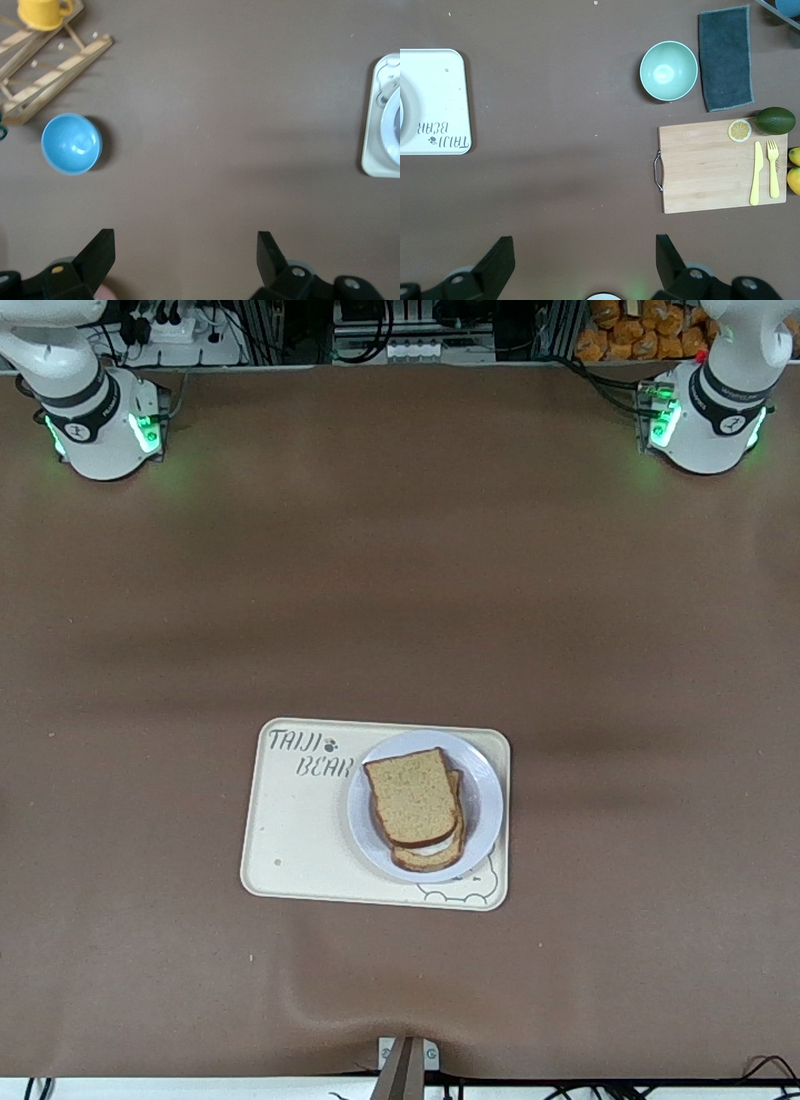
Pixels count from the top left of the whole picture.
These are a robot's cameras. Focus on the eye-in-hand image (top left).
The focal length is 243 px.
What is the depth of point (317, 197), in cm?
57.1
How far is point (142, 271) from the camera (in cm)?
62.5
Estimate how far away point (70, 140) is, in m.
0.569
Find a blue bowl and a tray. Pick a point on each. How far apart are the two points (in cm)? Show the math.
Blue bowl: pixel (72, 143), depth ≈ 57.1 cm
Tray: pixel (377, 124), depth ≈ 53.8 cm
Offset in the image plane ≈ 70.2 cm
Depth offset = 57.1 − 53.8 = 3.3 cm
Distance = √(offset in the image plane² + depth offset²) = √(70.2² + 3.3²) = 70.3 cm
